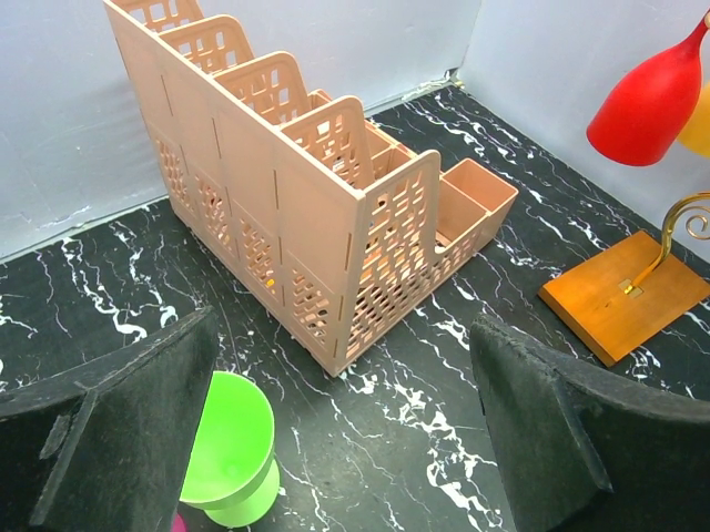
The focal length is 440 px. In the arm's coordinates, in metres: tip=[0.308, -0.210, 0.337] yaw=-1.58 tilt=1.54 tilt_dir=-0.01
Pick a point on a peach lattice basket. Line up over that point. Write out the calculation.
Peach lattice basket: at (341, 226)
Spot straight below the gripper: (309, 501)
Error right in the image ≈ 0.005 m
Error up in the image ≈ 0.122 m
Image right, in the arm's axes = (cos(yaw), sin(yaw)) = (cos(-1.58), sin(-1.58)) = (-0.009, -1.000)
Image up, in the arm's axes = (-sin(yaw), cos(yaw)) = (1.000, -0.009)
Move = error right · image right + error up · image up = 0.005 · (-0.009, -1.000) + 0.122 · (1.000, -0.009) = (0.122, -0.006) m
Goal = tip + move = (0.308, -0.210) + (0.122, -0.006) = (0.430, -0.216) m
Distance to move = √(0.122² + (-0.006)²) = 0.122 m
Lined up before moving (within 0.02 m)? 0.122 ≥ 0.02, so no
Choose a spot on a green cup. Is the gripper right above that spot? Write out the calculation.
Green cup: at (237, 498)
Spot straight below the gripper: (309, 501)
Error right in the image ≈ -0.048 m
Error up in the image ≈ -0.025 m
Image right, in the arm's axes = (cos(yaw), sin(yaw)) = (cos(-1.58), sin(-1.58)) = (-0.009, -1.000)
Image up, in the arm's axes = (-sin(yaw), cos(yaw)) = (1.000, -0.009)
Move = error right · image right + error up · image up = -0.048 · (-0.009, -1.000) + (-0.025) · (1.000, -0.009) = (-0.025, 0.048) m
Goal = tip + move = (0.308, -0.210) + (-0.025, 0.048) = (0.283, -0.162) m
Distance to move = √((-0.025)² + 0.048²) = 0.054 m
Lined up (within 0.02 m)? 0.054 ≥ 0.02, so no
